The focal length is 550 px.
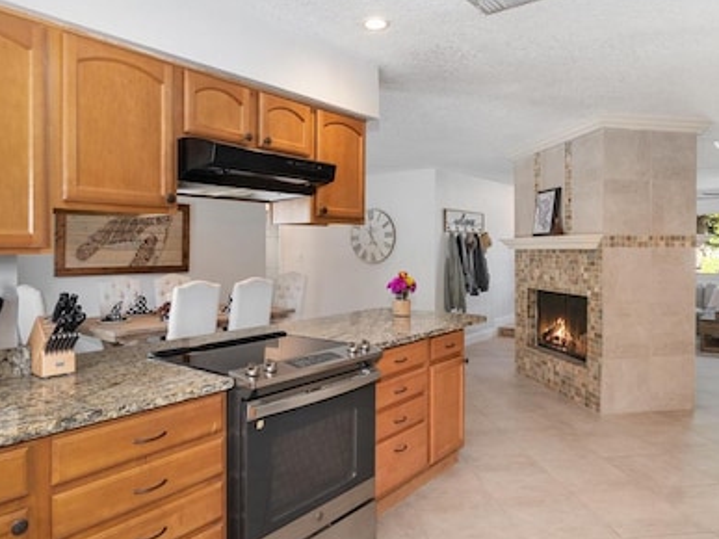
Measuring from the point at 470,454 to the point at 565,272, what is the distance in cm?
208

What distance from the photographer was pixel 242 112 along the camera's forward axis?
2.42 m

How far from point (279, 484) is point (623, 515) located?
179cm

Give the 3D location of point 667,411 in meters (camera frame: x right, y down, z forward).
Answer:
(2.47, 1.14, 4.47)

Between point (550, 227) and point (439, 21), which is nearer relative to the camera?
point (439, 21)

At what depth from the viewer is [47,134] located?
71.4 inches

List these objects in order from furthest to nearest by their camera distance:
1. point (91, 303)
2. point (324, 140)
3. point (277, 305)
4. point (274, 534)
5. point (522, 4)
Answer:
point (277, 305)
point (91, 303)
point (324, 140)
point (522, 4)
point (274, 534)

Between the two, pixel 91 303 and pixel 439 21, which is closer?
pixel 439 21

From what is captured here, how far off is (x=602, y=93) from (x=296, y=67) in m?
2.23

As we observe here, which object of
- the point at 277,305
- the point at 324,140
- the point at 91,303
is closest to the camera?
the point at 324,140

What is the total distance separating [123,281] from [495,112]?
3.29 metres

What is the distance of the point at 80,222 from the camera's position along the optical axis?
14.4 feet

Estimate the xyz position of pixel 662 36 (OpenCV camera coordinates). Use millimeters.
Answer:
(1480, -1141, 2716)

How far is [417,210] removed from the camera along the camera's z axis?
6.99 metres

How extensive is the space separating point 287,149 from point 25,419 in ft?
5.34

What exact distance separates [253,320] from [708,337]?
6.01 m

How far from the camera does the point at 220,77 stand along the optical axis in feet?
7.69

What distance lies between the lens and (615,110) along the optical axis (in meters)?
4.14

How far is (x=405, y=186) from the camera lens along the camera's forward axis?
710cm

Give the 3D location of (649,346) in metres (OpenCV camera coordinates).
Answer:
(2.34, 0.62, 4.50)

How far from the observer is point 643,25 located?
2.58m

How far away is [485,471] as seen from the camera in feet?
10.8

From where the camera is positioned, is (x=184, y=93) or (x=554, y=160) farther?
(x=554, y=160)
